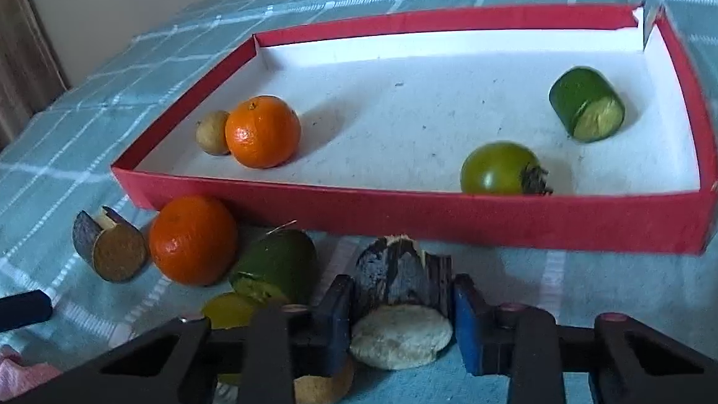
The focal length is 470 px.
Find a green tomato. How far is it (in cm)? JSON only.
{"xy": [500, 170], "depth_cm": 17.9}
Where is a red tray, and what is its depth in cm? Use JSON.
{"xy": [531, 225], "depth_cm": 16.7}
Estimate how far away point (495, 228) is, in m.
0.174
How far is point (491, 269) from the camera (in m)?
0.178
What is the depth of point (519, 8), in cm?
29.7
